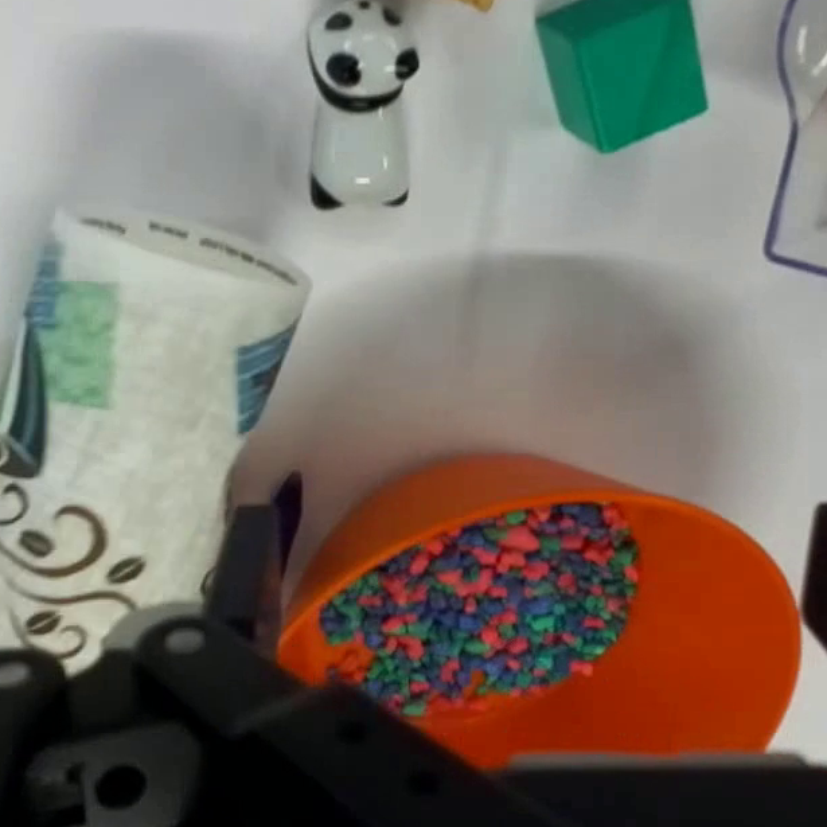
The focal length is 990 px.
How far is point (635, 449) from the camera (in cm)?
33.8
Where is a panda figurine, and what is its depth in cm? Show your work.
Location: (365, 61)
Endpoints: (362, 0), (365, 203)
Span in the image = √((365 − 362)² + (203 − 0)²) = 203 px
Actual span ≈ 4.9 cm
Depth = focal length × actual span ÷ span in the image = 990 × 4.9 ÷ 203 = 23.9 cm
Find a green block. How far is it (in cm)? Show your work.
Location: (616, 38)
Endpoints: (550, 84), (696, 45)
Span in the image = √((696 − 550)² + (84 − 45)²) = 151 px
Actual span ≈ 3.6 cm
Depth = focal length × actual span ÷ span in the image = 990 × 3.6 ÷ 151 = 23.6 cm
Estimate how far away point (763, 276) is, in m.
0.311
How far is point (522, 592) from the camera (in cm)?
34.5
